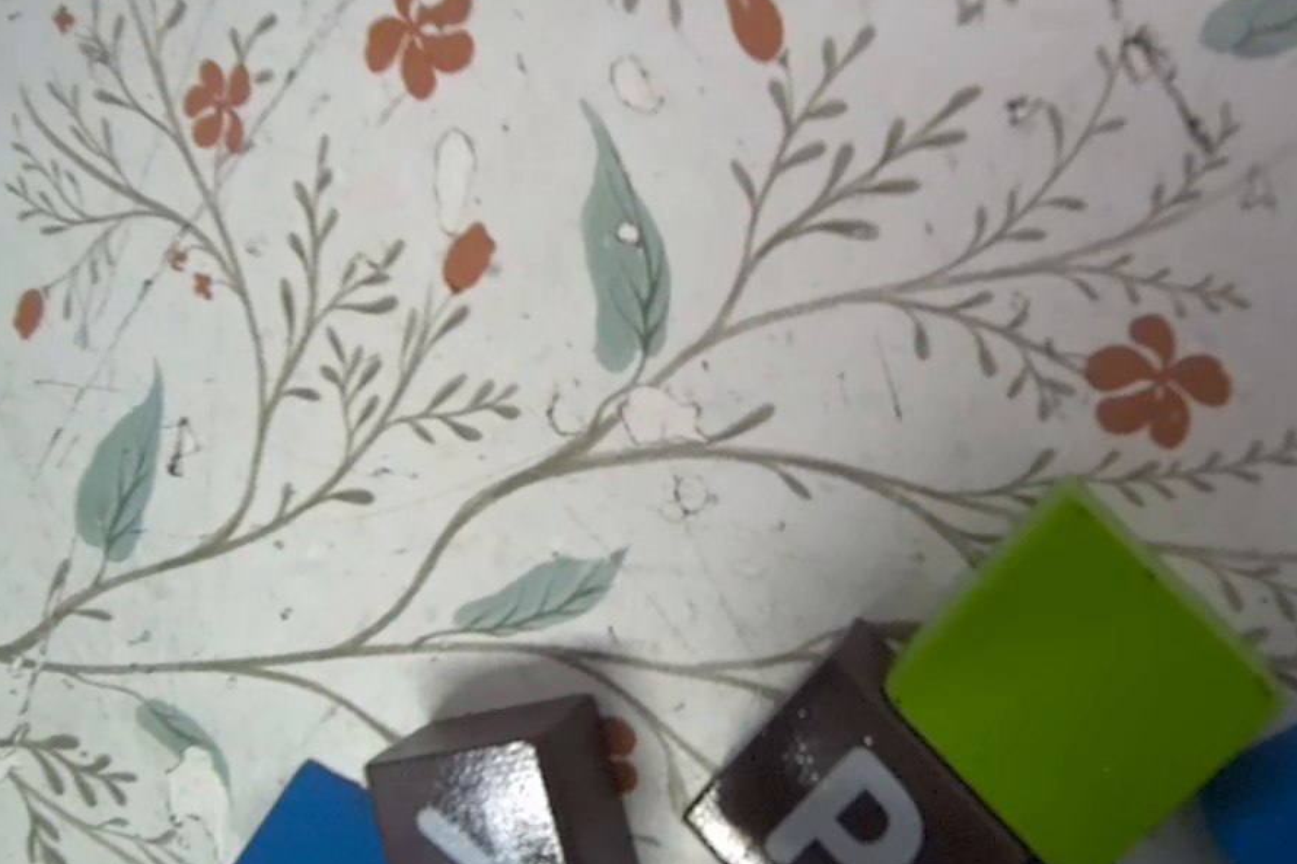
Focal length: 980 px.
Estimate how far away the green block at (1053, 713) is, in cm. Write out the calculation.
Actual size ≈ 3.1 cm
Edges: (974, 791), (1185, 584)
Size in the image = √((1185 − 974)² + (791 − 584)²) = 296 px
Depth = focal length × actual size ÷ size in the image = 980 × 3.1 ÷ 296 = 10.3 cm
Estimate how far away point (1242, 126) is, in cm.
10.7
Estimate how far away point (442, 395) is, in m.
0.140
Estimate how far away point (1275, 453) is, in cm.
10.9
